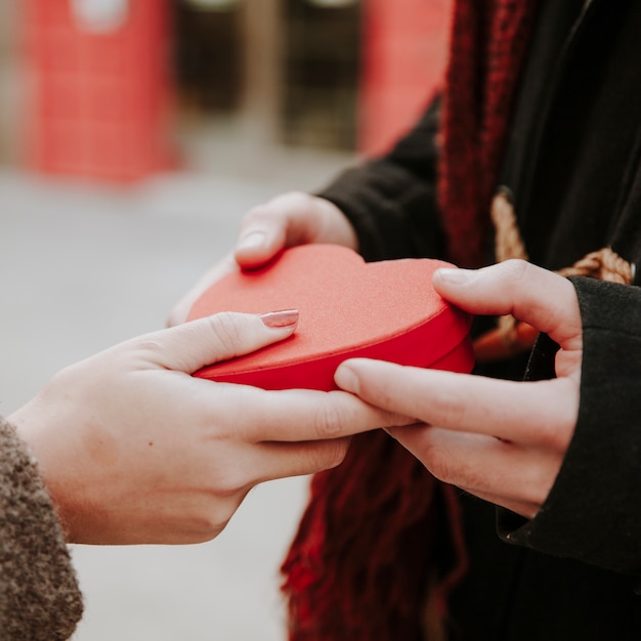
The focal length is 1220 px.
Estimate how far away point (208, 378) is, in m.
0.53
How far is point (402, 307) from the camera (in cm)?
53.9
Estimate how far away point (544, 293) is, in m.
0.50
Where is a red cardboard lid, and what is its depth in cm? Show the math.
Position in the image: (339, 316)
Edges: (187, 318), (468, 316)
Span in pixels = √((468 - 187)² + (318 - 316)²) = 281 px
Physical span ≈ 12.5 cm
Distance from the camera = focal length · physical span / span in pixels = 1220 · 12.5 / 281 = 54.3 cm
